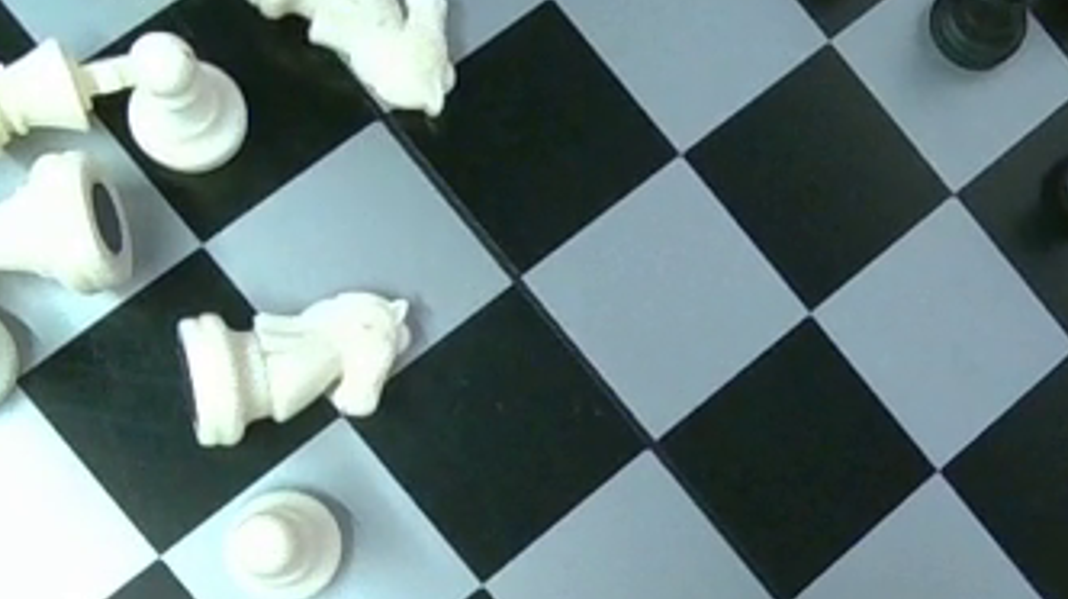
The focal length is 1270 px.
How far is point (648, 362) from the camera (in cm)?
19.0
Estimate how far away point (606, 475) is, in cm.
18.7
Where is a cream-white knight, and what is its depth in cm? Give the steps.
Position in the image: (339, 349)
Opposite edges: (189, 383), (408, 346)
Size in the image = √((408 − 189)² + (383 − 346)²) = 222 px
Real size ≈ 3.0 cm
Depth = focal length × real size ÷ size in the image = 1270 × 3.0 ÷ 222 = 17.2 cm
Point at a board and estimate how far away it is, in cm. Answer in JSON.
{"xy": [773, 494], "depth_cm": 19.2}
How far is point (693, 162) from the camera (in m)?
0.195
